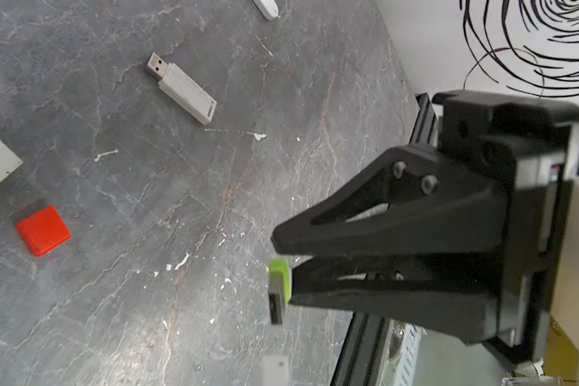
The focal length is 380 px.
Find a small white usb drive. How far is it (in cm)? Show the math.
Location: (184, 91)
Opposite edges: (148, 60), (212, 113)
Apparent size = √((212 - 148)² + (113 - 60)²) = 83 px
Real size ≈ 5.2 cm
Depth = focal length × real size / apparent size = 380 × 5.2 / 83 = 23.8 cm
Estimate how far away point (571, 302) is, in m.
0.135
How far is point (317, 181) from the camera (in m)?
0.369
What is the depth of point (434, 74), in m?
0.683
